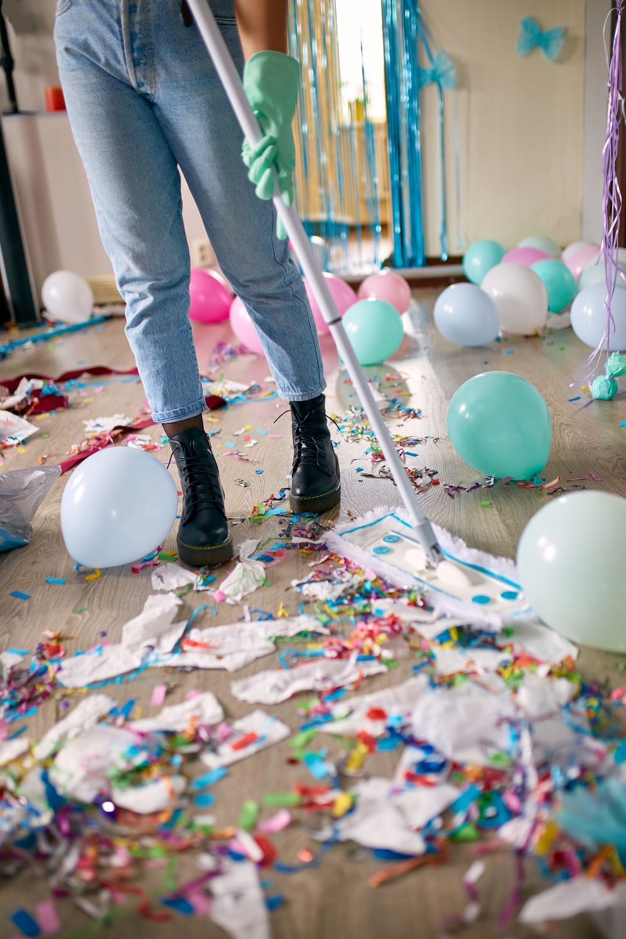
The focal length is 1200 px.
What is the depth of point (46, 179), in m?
4.080
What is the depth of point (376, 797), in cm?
138.5
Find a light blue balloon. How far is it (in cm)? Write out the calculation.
Location: (117, 507)
Opposite edges: (74, 560), (156, 460)
Apparent span = √((156 - 74)² + (560 - 460)²) = 129 px
Physical span ≈ 19.8 cm
Distance from the camera = focal length × physical span / apparent span = 1200 × 19.8 / 129 = 184.2 cm
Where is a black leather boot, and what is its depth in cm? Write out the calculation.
Location: (200, 502)
Opposite edges: (190, 427), (208, 564)
Apparent span = √((208 - 190)² + (564 - 427)²) = 138 px
Physical span ≈ 21.8 cm
Distance from the camera = focal length × physical span / apparent span = 1200 × 21.8 / 138 = 189.6 cm
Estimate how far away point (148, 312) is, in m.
1.845
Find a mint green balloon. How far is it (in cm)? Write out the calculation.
Location: (500, 425)
Opposite edges: (466, 381), (539, 472)
Apparent span = √((539 - 466)² + (472 - 381)²) = 117 px
Physical span ≈ 19.5 cm
Distance from the camera = focal length × physical span / apparent span = 1200 × 19.5 / 117 = 200.0 cm
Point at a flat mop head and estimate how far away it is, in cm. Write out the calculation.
Location: (441, 583)
Opposite edges: (336, 527), (530, 610)
Apparent span = √((530 - 336)² + (610 - 527)²) = 211 px
Physical span ≈ 30.8 cm
Distance from the camera = focal length × physical span / apparent span = 1200 × 30.8 / 211 = 175.2 cm
